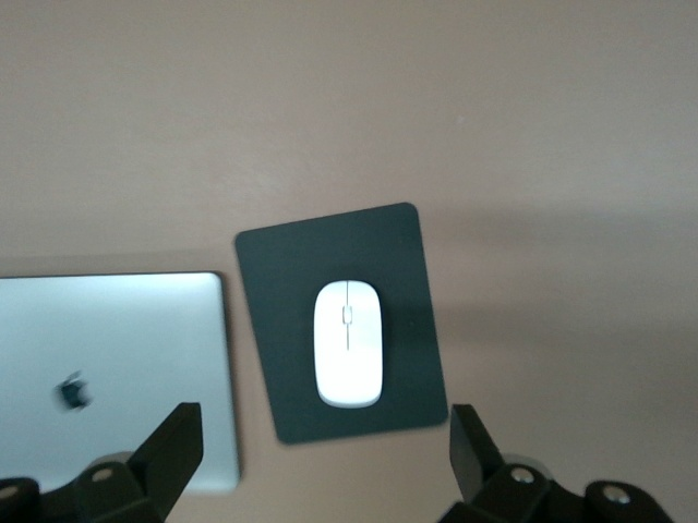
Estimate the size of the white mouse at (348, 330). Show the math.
Real span ≈ 11.1 cm
Edges: (348, 281), (348, 408)
Span in pixels = 408 − 281 = 127 px
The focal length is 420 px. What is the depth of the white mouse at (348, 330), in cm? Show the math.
Distance from the camera = focal length × real span ÷ span in pixels = 420 × 11.1 ÷ 127 = 36.7 cm
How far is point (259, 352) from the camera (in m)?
0.38
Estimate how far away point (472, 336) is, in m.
0.37
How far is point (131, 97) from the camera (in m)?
0.35
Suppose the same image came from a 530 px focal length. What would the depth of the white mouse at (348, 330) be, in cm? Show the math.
Distance from the camera = focal length × real span ÷ span in pixels = 530 × 11.1 ÷ 127 = 46.3 cm
